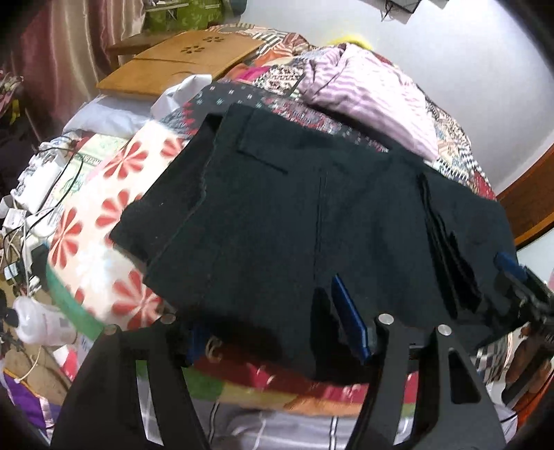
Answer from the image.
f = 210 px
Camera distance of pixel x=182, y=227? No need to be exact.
105 mm
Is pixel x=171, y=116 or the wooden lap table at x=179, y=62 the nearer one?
pixel x=171, y=116
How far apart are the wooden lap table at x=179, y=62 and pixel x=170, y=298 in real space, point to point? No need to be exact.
599 mm
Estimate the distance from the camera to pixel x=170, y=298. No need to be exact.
87 mm
